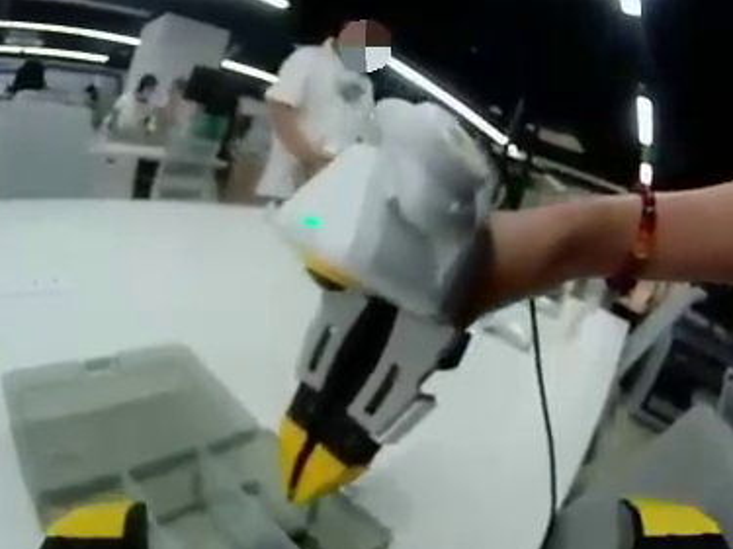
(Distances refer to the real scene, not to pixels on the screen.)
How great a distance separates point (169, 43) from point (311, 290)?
4.84 metres

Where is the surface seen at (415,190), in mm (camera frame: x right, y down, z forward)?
(16, -28, 133)

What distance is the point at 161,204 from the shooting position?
1.07 m

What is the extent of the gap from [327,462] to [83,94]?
542.8 cm

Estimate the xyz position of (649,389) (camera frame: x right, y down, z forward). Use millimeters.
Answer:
(2080, 778, 2442)

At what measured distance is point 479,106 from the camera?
4724 millimetres

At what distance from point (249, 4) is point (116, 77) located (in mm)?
1798

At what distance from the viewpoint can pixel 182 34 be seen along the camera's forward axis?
157.69 inches

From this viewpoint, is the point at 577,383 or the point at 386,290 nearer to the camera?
the point at 386,290

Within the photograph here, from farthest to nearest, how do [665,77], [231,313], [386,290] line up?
[665,77]
[231,313]
[386,290]

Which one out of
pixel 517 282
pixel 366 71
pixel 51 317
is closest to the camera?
pixel 517 282

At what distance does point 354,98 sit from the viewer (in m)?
1.51

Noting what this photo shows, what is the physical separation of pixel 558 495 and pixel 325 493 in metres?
0.27

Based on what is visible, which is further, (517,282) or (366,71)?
(366,71)

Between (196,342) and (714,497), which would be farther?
(196,342)

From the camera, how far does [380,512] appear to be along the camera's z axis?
268 mm

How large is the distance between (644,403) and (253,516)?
3.13m

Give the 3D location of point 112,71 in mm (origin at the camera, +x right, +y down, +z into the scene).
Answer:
(-3051, -2577, 3921)

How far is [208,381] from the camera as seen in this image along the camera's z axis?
0.30 m

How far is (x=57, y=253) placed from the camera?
539 mm

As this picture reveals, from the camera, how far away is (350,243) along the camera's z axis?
0.471 feet

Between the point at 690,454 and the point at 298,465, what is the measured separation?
0.27m

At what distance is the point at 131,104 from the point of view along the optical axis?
129.46 inches
